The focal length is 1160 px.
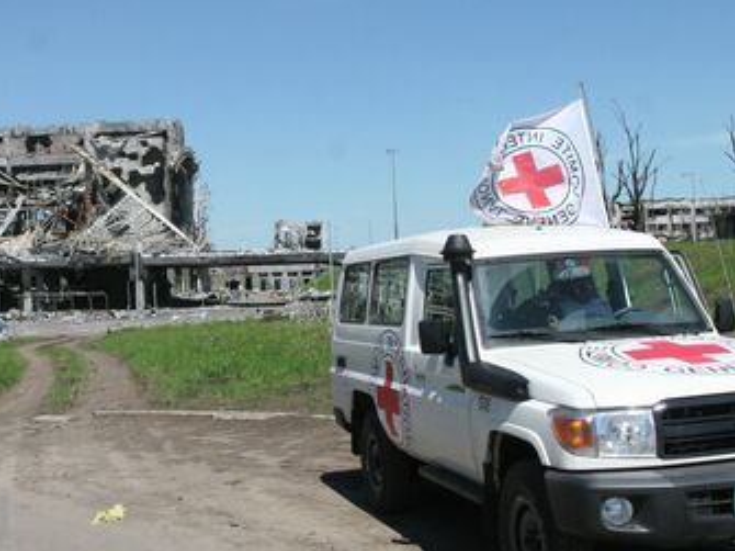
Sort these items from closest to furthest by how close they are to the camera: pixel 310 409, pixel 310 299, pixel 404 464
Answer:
pixel 404 464 < pixel 310 409 < pixel 310 299

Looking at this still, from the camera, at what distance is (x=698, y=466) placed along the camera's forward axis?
19.3 feet

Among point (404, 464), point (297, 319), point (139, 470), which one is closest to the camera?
point (404, 464)

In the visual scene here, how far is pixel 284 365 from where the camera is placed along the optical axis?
75.0 feet

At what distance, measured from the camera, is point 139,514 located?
9.98 metres

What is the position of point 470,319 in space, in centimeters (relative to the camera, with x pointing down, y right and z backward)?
(28, 65, -737)

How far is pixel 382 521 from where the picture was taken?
930 centimetres

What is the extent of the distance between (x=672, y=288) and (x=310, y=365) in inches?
588

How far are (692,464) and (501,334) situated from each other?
1.75 m

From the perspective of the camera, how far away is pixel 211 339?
3479 centimetres

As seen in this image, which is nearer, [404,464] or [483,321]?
[483,321]

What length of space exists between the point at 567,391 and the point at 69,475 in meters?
7.80

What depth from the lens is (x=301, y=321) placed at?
147ft

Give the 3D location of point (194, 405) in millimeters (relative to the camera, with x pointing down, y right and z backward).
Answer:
(2172, -2907, -19411)

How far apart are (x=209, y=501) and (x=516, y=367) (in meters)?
4.67

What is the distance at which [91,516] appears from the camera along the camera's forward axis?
32.5 feet

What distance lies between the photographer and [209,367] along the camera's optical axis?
2375 centimetres

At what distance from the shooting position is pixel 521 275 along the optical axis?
764cm

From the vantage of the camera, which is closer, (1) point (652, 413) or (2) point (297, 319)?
(1) point (652, 413)

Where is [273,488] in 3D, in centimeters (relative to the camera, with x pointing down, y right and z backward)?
(203, -90, -1103)

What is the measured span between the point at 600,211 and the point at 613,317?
9.40ft

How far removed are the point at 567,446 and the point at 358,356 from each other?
393cm

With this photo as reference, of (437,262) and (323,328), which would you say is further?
(323,328)
